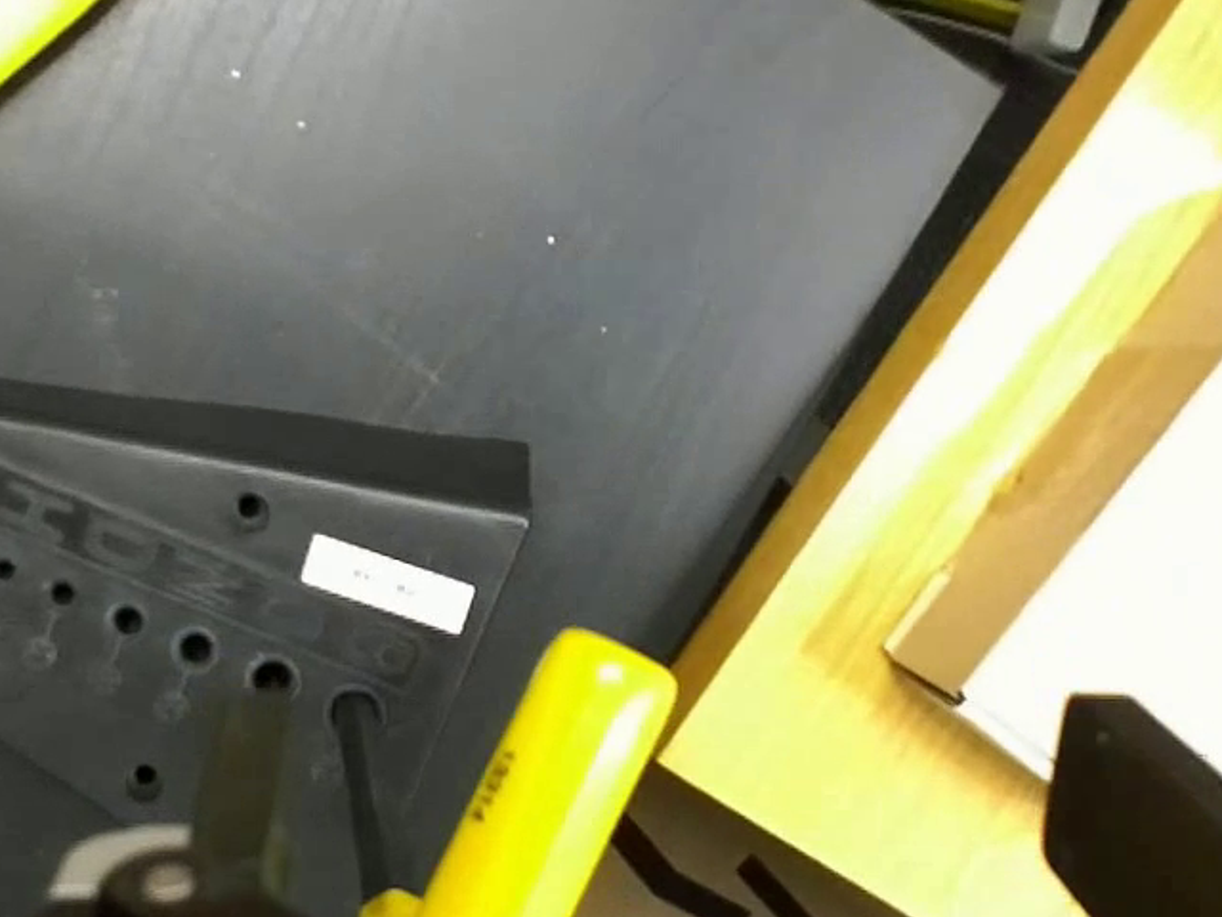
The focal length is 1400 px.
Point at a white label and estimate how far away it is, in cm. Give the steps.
Pixel: (388, 585)
Opposite edges: (306, 557), (469, 612)
Apparent span = √((469 - 306)² + (612 - 557)²) = 172 px
Physical span ≈ 4.4 cm
Depth = focal length × physical span / apparent span = 1400 × 4.4 / 172 = 35.8 cm
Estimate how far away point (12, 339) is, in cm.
37.4
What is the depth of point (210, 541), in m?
0.35
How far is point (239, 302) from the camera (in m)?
0.38
